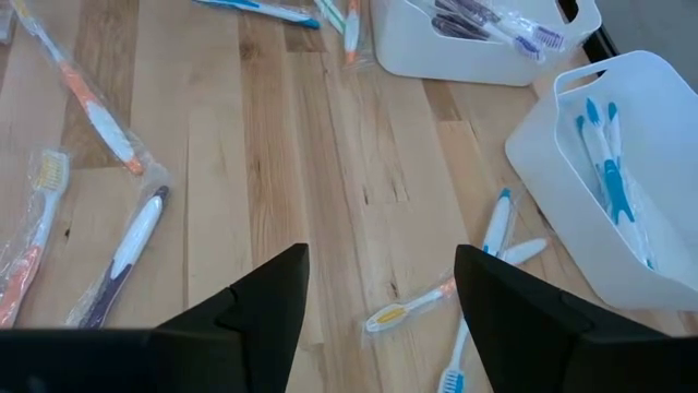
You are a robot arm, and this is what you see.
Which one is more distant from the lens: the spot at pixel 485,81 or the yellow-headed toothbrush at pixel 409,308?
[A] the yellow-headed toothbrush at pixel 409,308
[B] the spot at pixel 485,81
[B]
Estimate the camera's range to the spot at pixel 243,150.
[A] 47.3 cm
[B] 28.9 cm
[B]
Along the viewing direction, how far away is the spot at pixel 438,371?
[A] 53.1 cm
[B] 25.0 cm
[B]
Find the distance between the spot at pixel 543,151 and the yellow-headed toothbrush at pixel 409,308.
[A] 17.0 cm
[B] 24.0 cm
[A]
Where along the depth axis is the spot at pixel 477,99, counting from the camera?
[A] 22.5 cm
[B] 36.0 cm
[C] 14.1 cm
[B]
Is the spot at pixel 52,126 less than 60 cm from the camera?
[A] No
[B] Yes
[B]
